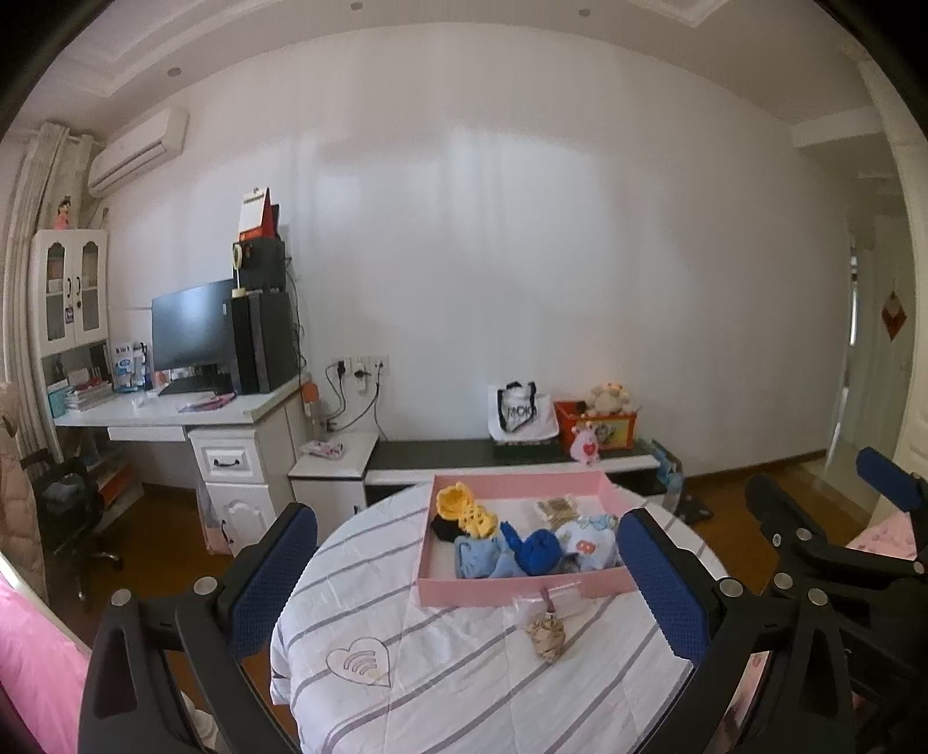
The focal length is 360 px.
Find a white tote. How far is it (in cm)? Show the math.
Pixel: (520, 412)
Edge pixels: (488, 413), (554, 411)
Span in pixels = sqrt((554 - 488)^2 + (413 - 411)^2) = 66 px
Physical span ≈ 27.8 cm
Distance = focal length * physical span / span in pixels = 360 * 27.8 / 66 = 151.6 cm
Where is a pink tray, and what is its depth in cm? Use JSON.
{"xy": [500, 488], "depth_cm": 61.5}
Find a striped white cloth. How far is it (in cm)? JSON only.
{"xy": [468, 687], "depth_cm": 28.3}
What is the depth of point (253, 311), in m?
1.128
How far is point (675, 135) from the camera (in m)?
1.239
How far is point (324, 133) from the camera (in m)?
1.214
